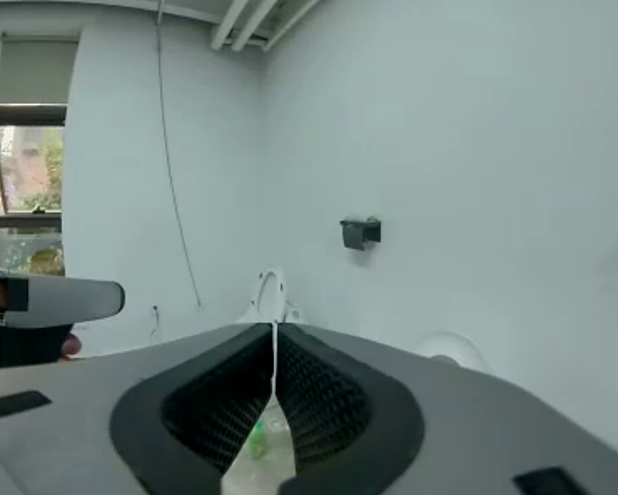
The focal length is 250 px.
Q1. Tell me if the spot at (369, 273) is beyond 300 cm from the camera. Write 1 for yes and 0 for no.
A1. 0

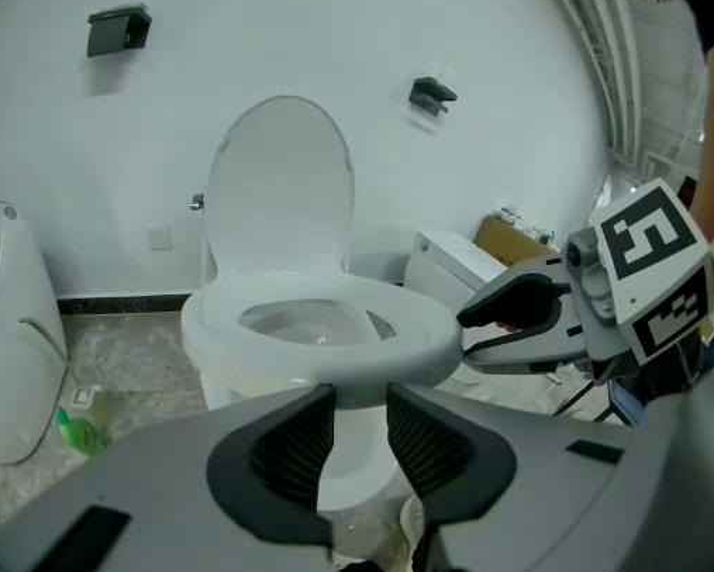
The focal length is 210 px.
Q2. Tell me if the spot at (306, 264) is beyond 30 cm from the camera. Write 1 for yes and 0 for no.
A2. 1

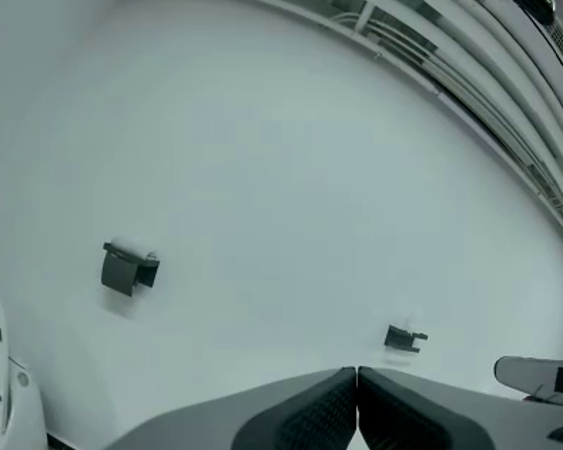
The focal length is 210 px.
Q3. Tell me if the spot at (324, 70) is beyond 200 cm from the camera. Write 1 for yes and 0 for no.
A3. 0

